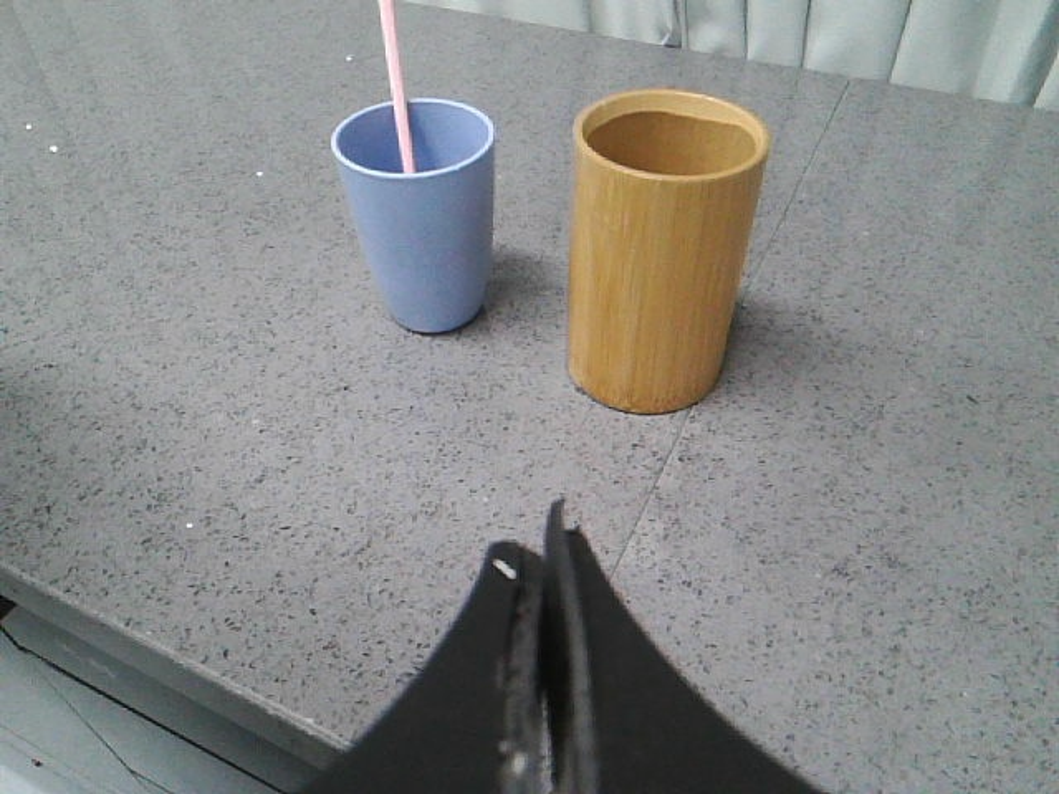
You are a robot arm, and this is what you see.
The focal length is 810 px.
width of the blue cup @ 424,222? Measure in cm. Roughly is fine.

7cm.

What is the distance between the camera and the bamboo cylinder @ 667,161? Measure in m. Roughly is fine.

0.38m.

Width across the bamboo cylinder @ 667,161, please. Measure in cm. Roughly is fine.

8cm.

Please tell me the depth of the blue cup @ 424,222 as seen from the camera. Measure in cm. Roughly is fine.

38cm.

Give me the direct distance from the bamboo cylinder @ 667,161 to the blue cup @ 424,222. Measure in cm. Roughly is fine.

12cm.

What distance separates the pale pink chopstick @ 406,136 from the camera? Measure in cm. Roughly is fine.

42cm.

